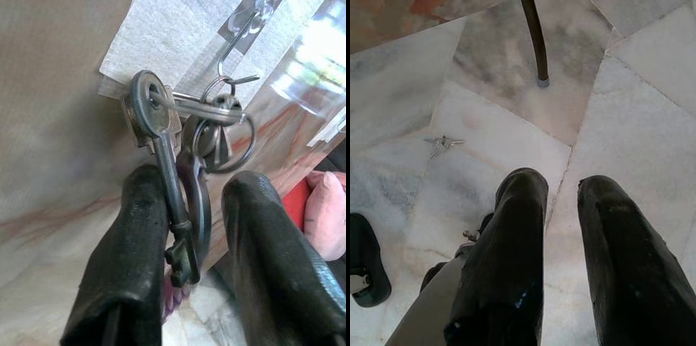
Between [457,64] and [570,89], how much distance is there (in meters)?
0.264

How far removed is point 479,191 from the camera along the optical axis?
2.160 feet

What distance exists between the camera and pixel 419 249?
0.657 metres

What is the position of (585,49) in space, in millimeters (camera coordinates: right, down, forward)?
(144, -287, 664)

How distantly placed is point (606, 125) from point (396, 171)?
484mm

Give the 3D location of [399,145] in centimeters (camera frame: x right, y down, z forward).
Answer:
(-27.3, -6.1, 65.7)

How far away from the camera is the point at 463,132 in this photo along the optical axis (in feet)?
2.163

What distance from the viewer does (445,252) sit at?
65.7cm

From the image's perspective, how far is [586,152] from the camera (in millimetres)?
663

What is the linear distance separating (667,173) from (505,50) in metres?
0.474

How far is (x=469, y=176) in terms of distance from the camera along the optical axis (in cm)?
65.8

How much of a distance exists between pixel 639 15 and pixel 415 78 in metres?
0.540

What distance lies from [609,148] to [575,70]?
0.199 meters

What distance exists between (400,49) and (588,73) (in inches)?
16.79

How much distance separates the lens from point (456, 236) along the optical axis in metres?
0.657

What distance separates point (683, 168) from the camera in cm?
67.0

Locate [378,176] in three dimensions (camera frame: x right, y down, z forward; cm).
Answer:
(-31.7, 0.7, 65.7)

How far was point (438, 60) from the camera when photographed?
66.0cm
